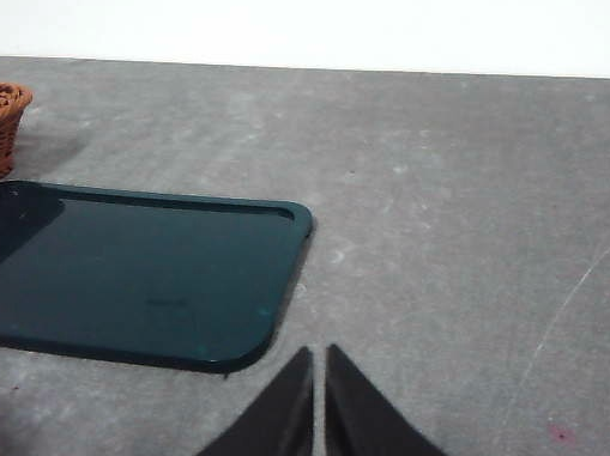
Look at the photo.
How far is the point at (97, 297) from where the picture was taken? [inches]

around 12.7in

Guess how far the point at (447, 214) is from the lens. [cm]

around 39.5cm

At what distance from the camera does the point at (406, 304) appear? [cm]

around 31.2cm

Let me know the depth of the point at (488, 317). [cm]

around 30.1cm

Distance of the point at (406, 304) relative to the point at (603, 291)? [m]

around 0.117m

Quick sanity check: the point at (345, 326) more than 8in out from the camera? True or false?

true

